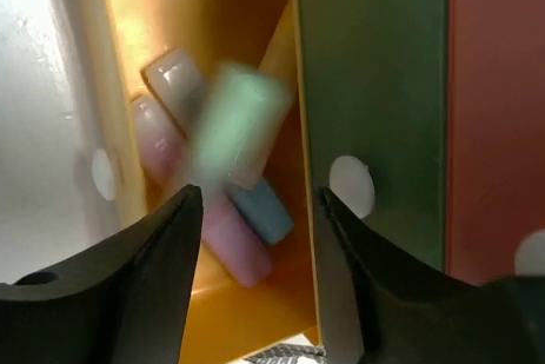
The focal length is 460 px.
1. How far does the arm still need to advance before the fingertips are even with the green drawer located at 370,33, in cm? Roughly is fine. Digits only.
4
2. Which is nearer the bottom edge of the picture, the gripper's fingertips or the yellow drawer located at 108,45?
the gripper's fingertips
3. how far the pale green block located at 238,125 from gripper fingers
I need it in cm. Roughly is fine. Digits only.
7
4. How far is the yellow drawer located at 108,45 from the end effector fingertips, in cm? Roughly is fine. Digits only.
8
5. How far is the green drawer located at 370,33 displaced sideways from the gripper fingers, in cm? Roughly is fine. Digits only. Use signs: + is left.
-4
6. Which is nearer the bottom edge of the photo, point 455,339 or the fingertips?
point 455,339
